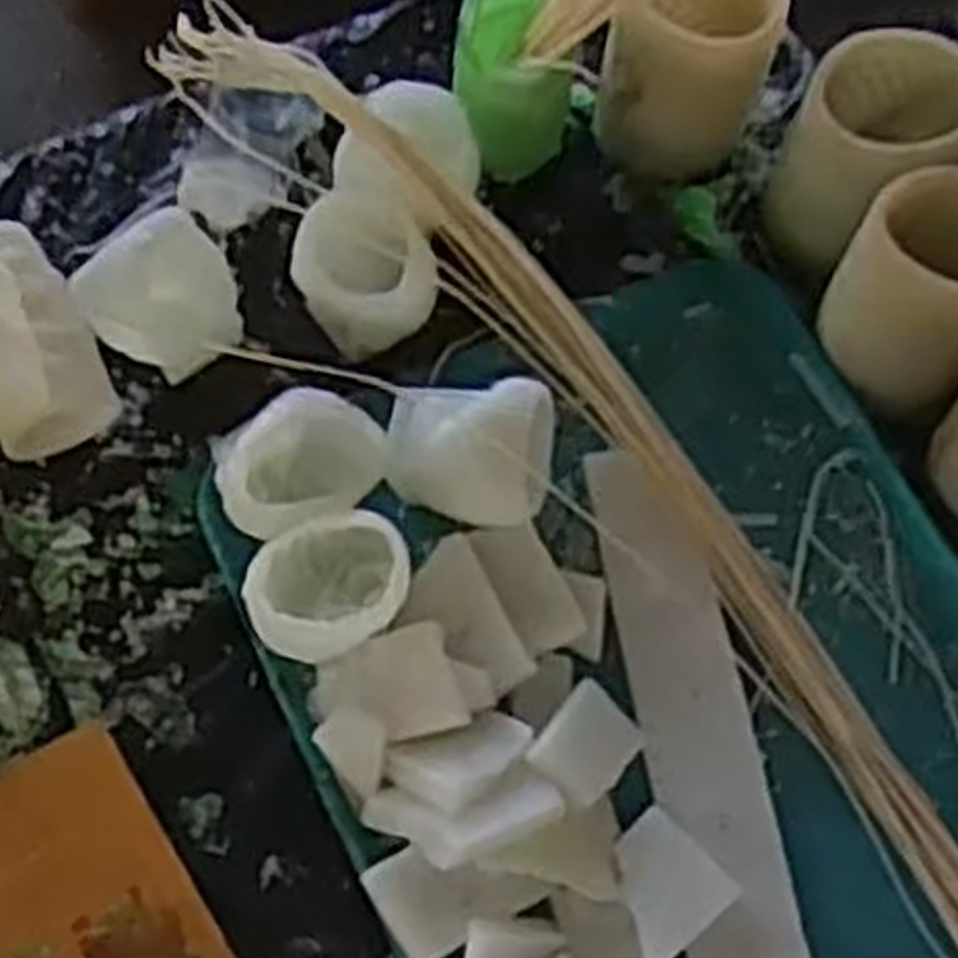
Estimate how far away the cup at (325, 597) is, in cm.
72.8
